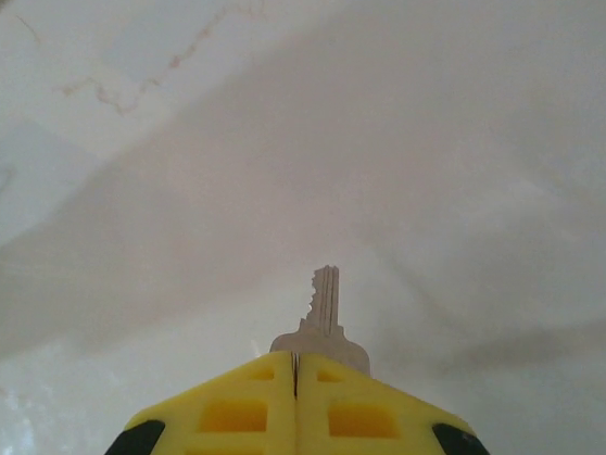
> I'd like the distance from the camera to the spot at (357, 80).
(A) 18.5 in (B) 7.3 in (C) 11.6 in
B
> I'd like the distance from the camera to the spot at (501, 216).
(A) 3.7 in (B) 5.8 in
B
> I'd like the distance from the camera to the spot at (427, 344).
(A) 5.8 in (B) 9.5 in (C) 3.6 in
A
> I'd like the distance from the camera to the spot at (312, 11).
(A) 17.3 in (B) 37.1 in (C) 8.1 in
C
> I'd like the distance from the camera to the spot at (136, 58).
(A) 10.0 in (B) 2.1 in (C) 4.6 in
A
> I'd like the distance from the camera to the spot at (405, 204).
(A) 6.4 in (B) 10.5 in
A
